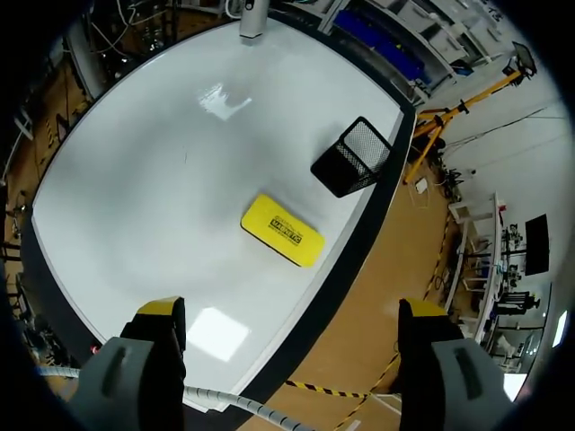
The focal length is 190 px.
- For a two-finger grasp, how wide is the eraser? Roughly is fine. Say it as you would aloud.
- Five centimetres.
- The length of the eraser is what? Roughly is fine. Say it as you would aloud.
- Eleven centimetres.
